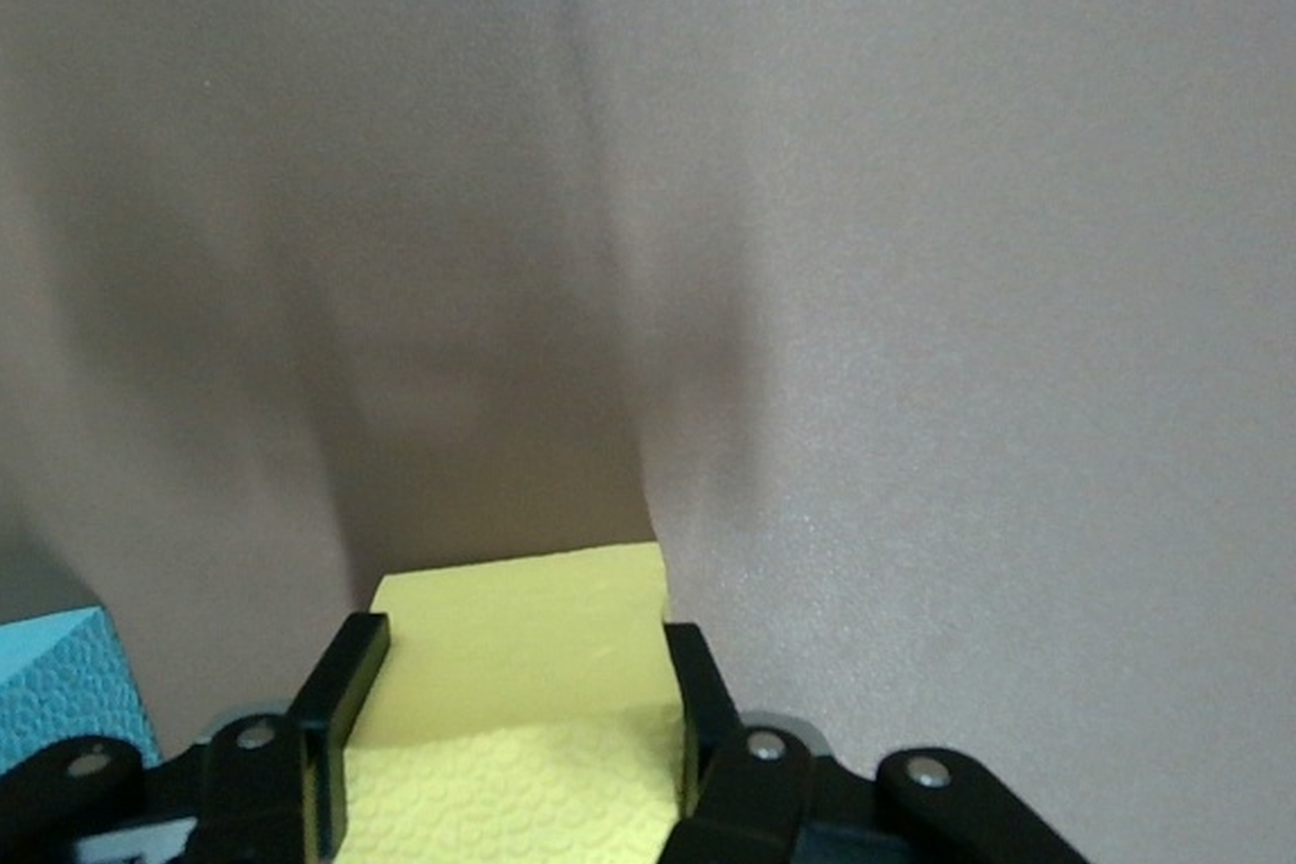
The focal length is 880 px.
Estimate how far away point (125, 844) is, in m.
0.104
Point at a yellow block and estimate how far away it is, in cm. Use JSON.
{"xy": [515, 745], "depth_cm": 12.2}
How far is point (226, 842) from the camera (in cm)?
8.8
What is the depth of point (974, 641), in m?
0.185
